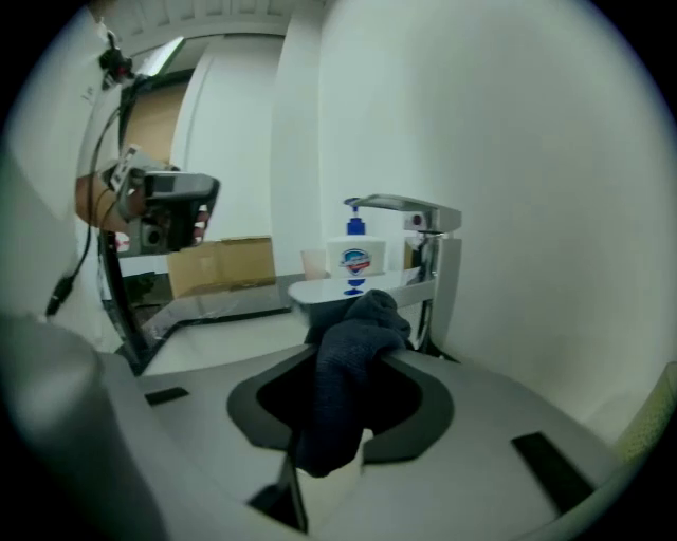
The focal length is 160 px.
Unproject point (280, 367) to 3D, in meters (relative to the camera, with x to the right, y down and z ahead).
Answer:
(-0.029, 0.050, 0.069)

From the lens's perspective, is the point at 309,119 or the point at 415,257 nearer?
the point at 415,257

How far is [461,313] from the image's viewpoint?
17.8cm

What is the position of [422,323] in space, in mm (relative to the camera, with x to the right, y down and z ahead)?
(81, 57, 140)

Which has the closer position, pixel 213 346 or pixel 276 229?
pixel 213 346

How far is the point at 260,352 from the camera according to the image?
197 mm

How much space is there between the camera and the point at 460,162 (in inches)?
5.88

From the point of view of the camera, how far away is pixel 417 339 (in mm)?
145

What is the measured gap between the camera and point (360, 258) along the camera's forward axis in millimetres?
230

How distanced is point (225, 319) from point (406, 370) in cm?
33.3

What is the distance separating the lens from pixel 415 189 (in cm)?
22.5

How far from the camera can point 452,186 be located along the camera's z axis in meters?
0.169

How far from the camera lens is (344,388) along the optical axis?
78 millimetres

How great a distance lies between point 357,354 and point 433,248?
0.334 feet

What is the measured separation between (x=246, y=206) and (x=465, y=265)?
85.6 centimetres

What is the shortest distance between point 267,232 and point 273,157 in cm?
35.7

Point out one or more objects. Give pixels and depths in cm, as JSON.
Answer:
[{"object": "dark cloth", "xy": [340, 391], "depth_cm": 7.7}]

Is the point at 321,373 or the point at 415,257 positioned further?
the point at 415,257
